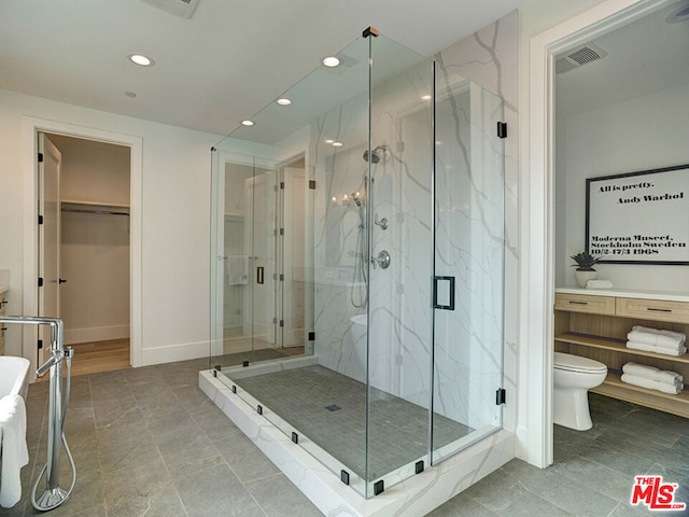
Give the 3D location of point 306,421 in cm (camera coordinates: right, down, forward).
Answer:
(-24, 102, 229)

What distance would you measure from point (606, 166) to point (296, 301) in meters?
3.10

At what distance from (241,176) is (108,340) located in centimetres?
340

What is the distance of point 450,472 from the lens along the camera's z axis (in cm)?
177

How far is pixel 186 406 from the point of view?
112 inches

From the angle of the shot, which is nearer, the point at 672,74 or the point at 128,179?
the point at 672,74

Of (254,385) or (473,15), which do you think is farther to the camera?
(254,385)

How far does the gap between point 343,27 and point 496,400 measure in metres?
2.49

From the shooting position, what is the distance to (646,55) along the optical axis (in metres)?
2.49

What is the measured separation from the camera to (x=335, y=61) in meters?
2.24

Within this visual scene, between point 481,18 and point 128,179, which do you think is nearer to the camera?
point 481,18

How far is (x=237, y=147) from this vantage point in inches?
140

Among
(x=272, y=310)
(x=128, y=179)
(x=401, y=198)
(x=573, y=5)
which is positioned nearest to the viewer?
(x=573, y=5)

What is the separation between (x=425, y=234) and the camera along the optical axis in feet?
7.68

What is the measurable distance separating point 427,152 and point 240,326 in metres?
2.46

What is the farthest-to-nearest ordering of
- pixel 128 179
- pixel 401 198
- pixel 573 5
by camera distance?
pixel 128 179
pixel 401 198
pixel 573 5

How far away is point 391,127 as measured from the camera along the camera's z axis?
7.95 feet

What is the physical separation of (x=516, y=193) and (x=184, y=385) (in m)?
3.14

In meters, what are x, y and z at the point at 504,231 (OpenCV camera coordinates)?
(0.96, -0.17, 2.20)

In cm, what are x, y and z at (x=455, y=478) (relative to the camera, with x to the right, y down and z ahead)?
(55, 108, 180)

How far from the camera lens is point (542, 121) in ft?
6.57

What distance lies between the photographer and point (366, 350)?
2316 mm

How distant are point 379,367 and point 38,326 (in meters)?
3.26
